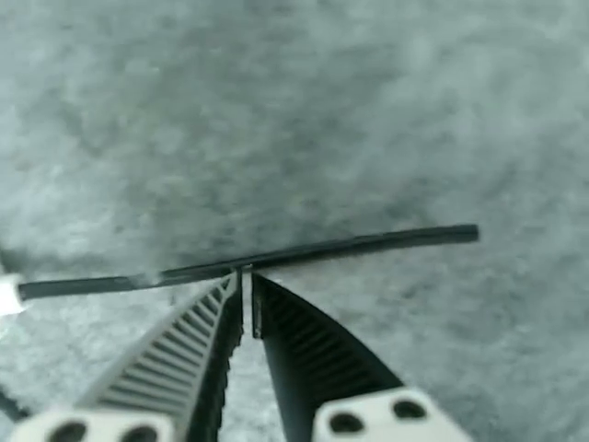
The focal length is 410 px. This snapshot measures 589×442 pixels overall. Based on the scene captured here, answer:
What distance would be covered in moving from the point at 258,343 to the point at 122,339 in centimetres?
4.5

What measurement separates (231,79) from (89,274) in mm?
75

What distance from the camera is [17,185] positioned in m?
0.123

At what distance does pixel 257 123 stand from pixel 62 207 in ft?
0.210

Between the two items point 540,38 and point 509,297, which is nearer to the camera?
point 540,38

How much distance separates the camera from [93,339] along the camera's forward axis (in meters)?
0.139

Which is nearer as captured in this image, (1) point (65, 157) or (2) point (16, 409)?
(1) point (65, 157)

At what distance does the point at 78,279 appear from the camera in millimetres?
131

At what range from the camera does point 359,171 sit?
0.117 meters

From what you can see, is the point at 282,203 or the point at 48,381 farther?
the point at 48,381

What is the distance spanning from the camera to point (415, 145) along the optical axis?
114 mm

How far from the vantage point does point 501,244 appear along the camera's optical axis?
12.1 cm

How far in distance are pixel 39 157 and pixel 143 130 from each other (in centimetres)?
3.2

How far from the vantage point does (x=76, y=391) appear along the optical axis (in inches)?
5.74

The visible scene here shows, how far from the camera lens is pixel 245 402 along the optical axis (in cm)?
14.4

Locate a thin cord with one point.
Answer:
(368,243)

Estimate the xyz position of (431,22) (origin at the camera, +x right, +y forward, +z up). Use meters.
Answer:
(0.035, 0.104, 0.049)

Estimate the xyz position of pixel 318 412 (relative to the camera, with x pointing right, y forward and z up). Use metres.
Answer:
(0.005, 0.078, -0.036)
